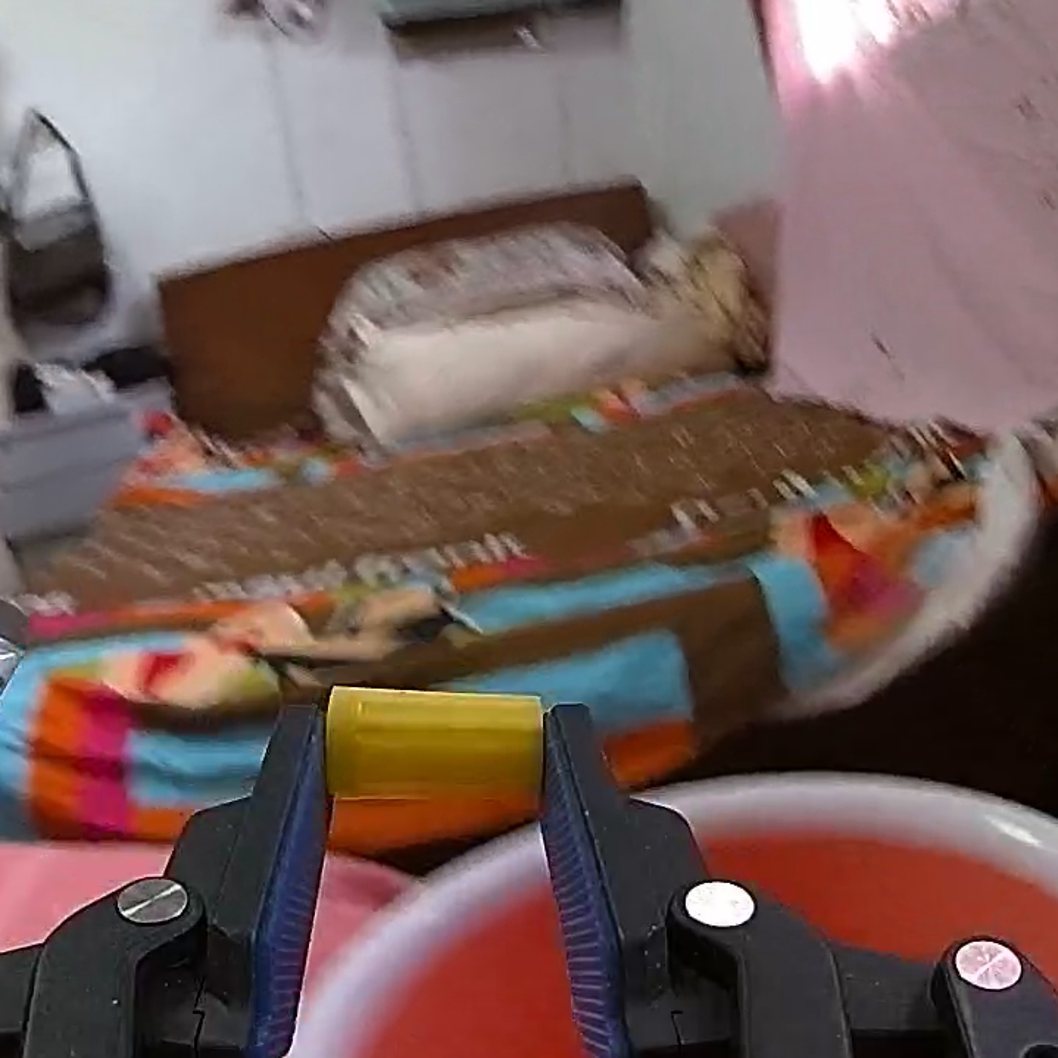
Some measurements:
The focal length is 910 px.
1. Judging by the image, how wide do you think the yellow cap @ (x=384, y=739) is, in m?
Best guess: 0.014 m.
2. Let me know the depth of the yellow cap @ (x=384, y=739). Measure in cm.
I'd estimate 11.2 cm.
